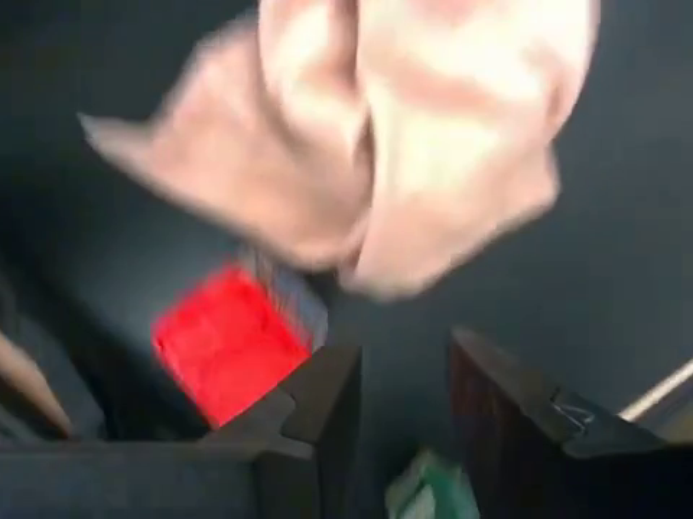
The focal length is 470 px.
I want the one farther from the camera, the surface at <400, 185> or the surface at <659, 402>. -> the surface at <659, 402>
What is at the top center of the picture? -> It looks like a crumpled, light pink cloth.
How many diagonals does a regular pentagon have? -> A regular pentagon has five diagonals.
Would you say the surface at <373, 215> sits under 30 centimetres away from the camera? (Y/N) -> Y
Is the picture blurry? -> Yes, it's blurry.
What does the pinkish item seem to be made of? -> It seems to be made of soft fabric.
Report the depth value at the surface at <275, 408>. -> 6.7 centimetres
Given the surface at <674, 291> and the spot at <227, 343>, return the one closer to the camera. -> the spot at <227, 343>
